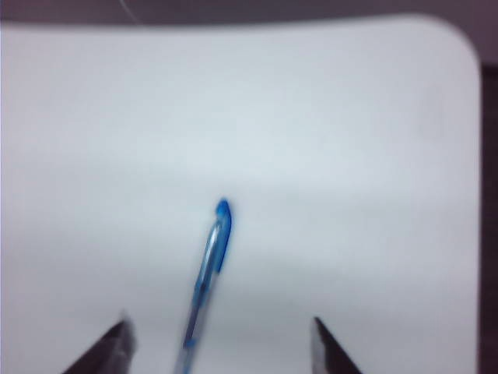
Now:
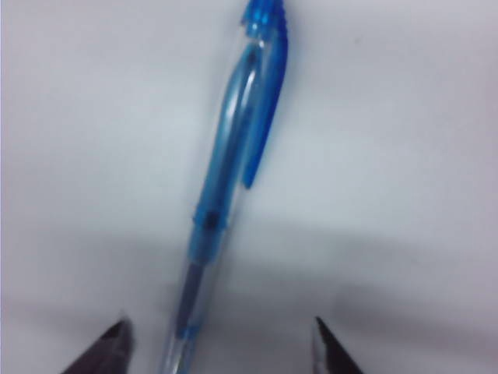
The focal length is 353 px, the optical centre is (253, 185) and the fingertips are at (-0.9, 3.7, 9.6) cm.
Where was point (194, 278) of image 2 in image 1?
[194, 313]
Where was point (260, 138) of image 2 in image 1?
[223, 250]
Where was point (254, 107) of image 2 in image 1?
[219, 241]
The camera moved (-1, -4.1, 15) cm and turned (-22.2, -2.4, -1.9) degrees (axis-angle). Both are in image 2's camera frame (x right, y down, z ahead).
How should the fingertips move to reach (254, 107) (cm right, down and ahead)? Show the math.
Match in image 1: (219, 241)
Lens distortion: small, but the point shifts too little to triangulate reliably
Estimated depth ≈ 10.4 cm
Right of the camera = (x - centre x) * depth / focal length = (254 - 253) * 10.4 / 353 = 0.0 cm
Down from the camera = (y - centre y) * depth / focal length = (107 - 185) * 10.4 / 353 = -2.3 cm
From the fingertips = (right, down, depth) - fingertips = (0.0, -2.3, 10.4) - (-0.9, 3.7, 9.6) = (0.9, -6.0, 0.8) cm
Between the fingers? no
